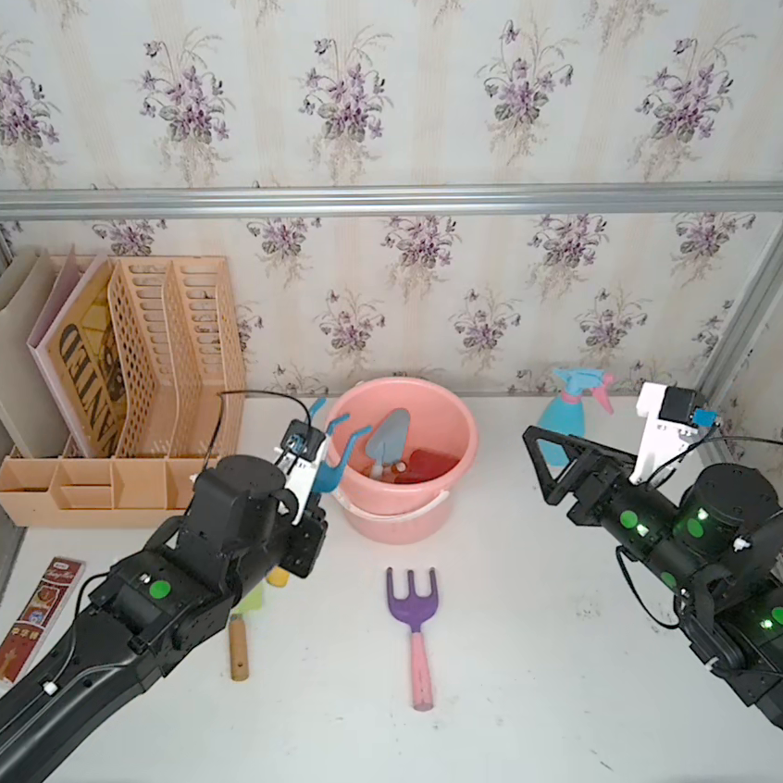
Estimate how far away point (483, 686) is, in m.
0.891
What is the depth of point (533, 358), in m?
1.216
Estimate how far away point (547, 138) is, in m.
0.938
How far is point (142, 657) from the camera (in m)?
0.471
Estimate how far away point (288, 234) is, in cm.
104.5
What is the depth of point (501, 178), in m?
0.976
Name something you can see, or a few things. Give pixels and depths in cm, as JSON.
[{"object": "purple rake pink handle", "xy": [416, 607], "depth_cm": 95.4}, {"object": "red shovel wooden handle", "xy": [422, 465], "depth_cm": 99.6}, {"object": "yellow lettered book", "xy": [86, 356], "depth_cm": 97.1}, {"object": "pink folder", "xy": [70, 283], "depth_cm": 95.0}]
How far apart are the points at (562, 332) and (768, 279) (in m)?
0.320
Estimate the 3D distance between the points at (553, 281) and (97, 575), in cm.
87.4
